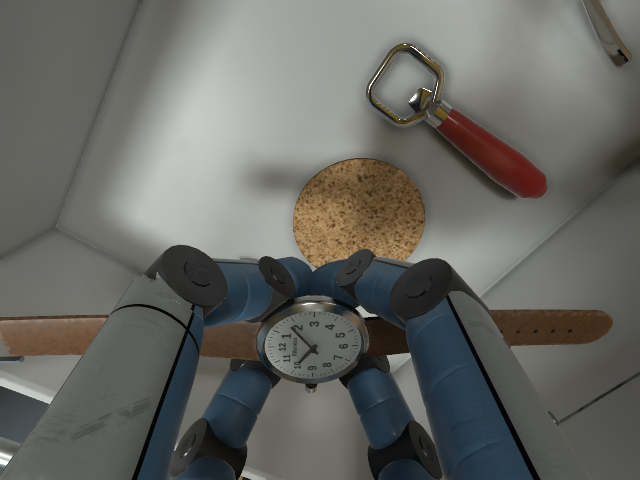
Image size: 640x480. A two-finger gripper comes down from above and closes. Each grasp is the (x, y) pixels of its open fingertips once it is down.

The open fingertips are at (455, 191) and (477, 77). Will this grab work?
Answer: Yes

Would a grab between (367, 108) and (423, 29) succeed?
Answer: No

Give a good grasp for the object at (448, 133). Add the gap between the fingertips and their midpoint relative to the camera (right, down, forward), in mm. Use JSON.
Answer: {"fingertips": [[439, 158], [483, 104]], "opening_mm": 41, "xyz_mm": [93, -71, 217]}

